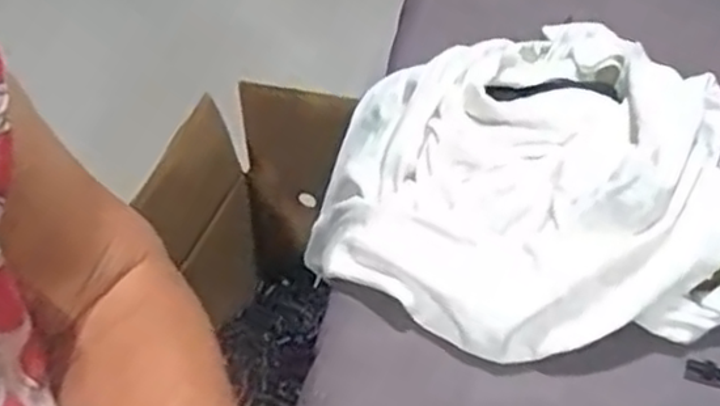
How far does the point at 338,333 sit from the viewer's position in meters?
0.378

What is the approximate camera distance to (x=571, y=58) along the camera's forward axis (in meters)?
0.456

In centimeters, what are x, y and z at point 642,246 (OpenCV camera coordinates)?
(12.3, 1.9, 34.0)

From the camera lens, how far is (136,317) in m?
0.354

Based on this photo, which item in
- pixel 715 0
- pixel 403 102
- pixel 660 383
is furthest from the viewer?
pixel 715 0

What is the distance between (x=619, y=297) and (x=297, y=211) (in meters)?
0.616

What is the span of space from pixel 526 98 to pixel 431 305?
13.0 centimetres

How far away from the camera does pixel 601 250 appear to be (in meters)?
0.339

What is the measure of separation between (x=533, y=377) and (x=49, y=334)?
0.633 feet

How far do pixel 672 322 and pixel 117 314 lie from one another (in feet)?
0.768

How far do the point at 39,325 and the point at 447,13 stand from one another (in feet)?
1.287

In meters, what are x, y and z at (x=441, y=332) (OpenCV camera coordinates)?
(0.037, 0.057, 0.359)

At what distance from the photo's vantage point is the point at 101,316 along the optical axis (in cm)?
34.8

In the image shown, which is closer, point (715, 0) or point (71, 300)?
point (71, 300)

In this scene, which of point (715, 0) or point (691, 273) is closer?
point (691, 273)

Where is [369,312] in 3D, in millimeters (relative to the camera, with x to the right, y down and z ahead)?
(6, 51, 380)

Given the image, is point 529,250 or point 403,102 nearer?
point 529,250

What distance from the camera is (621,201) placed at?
0.338 meters

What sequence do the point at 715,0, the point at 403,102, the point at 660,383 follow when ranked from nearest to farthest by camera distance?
1. the point at 660,383
2. the point at 403,102
3. the point at 715,0

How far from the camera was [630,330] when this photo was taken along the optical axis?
34.3 centimetres

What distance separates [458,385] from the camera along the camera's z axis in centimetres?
34.6

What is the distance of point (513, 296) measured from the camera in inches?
13.38

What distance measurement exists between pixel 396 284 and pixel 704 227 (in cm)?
14.0
